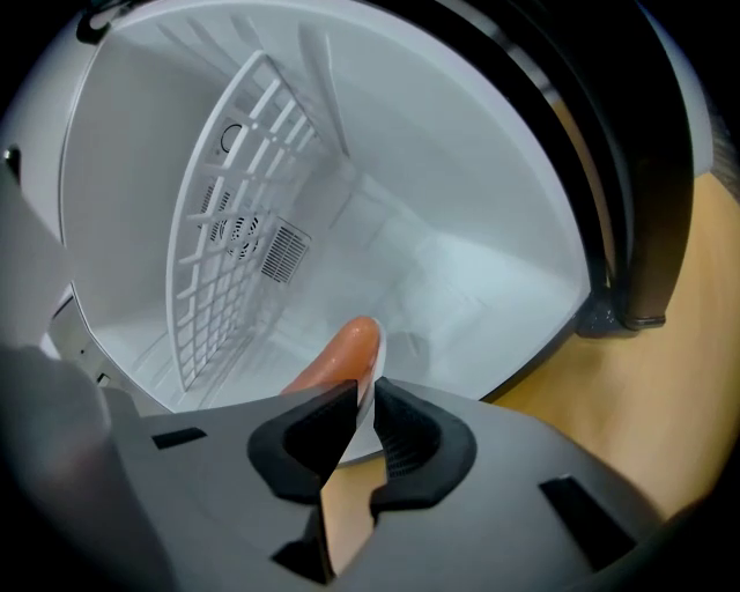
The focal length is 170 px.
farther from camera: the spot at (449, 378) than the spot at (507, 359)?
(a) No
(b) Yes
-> b
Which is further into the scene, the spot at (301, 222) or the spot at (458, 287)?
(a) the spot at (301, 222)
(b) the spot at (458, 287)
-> a
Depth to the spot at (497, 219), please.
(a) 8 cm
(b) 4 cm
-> a
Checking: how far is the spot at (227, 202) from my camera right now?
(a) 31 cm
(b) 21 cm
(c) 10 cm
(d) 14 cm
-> b
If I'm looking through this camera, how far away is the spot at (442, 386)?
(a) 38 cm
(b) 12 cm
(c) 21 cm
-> b
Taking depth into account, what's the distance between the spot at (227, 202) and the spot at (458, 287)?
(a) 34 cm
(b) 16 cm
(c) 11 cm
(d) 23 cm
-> a
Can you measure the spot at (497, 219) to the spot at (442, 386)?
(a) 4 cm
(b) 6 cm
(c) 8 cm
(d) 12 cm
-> d
